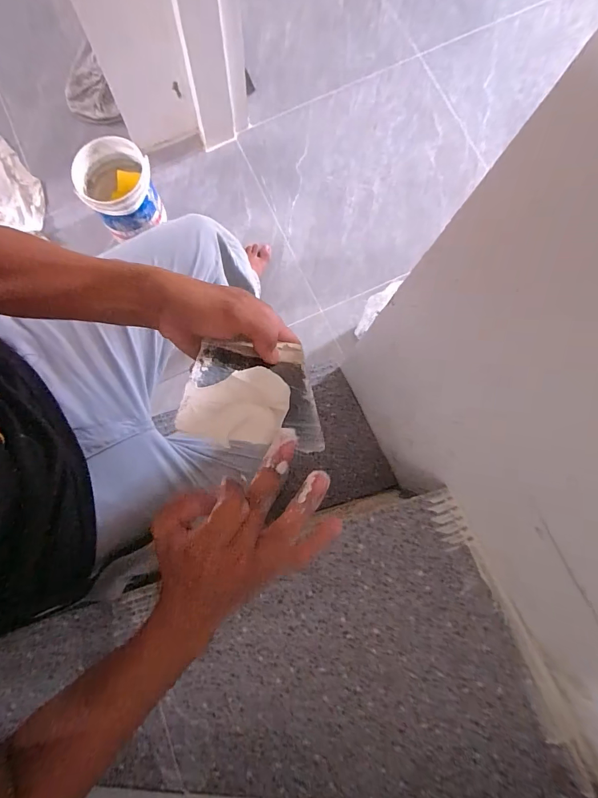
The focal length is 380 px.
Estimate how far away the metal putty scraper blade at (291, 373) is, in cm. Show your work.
Edges: (192, 367), (325, 448)
Physical size ≈ 11.7 cm
Size in pixels = √((325 − 192)² + (448 − 367)²) = 156 px
Distance = focal length × physical size ÷ size in pixels = 380 × 11.7 ÷ 156 = 28.5 cm
